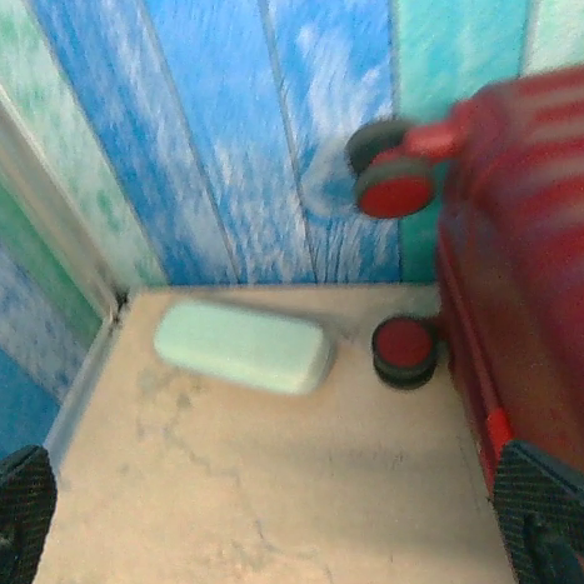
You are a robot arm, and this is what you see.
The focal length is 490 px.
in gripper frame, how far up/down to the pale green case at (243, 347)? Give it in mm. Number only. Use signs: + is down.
176

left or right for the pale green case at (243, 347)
left

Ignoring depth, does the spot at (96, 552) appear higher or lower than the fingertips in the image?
lower

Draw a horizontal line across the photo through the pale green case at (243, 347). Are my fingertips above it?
no

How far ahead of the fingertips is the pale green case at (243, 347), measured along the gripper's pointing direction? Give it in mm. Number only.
322

